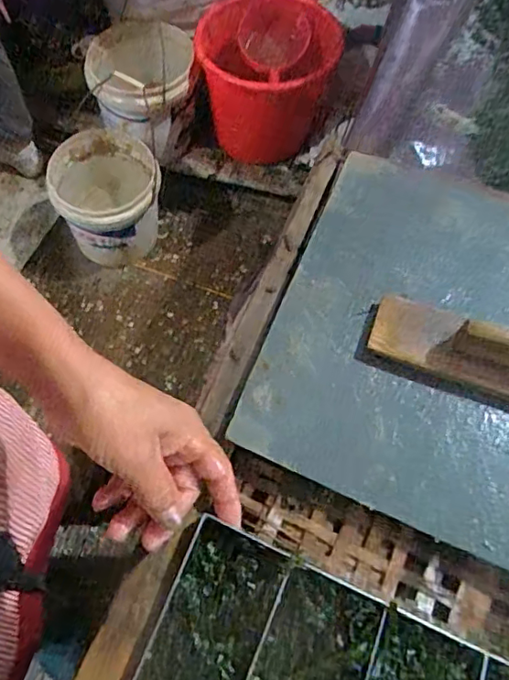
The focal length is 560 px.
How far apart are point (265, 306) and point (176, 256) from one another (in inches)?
45.49

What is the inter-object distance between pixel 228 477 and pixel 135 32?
1.397 m

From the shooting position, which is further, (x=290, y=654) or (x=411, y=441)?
(x=411, y=441)

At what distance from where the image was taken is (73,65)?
1517 millimetres

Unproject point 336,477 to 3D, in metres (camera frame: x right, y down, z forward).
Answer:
(0.052, 0.090, 0.383)

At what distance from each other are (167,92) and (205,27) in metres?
0.222

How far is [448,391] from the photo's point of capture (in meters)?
0.412

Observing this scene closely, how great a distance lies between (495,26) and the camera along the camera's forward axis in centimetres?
82.2

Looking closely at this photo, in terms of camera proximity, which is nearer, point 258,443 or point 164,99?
point 258,443

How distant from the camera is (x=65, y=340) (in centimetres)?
32.1

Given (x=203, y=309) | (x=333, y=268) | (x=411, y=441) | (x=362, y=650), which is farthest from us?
(x=203, y=309)

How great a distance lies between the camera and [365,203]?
0.472 m

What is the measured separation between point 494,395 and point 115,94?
1.207 metres

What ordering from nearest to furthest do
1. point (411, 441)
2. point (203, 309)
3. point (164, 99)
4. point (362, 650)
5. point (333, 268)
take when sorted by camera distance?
point (362, 650)
point (411, 441)
point (333, 268)
point (164, 99)
point (203, 309)

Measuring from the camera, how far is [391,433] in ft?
1.315

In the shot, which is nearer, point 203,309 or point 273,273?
point 273,273

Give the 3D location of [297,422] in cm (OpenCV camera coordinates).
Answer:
(2.8, 5.7, 39.7)

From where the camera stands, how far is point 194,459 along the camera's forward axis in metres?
0.357

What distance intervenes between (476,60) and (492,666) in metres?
0.761

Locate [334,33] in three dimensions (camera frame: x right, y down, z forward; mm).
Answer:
(193, -757, 1374)

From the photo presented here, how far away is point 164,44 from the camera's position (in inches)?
54.31

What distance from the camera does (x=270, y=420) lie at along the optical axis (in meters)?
0.396

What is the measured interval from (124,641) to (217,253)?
1.280 metres
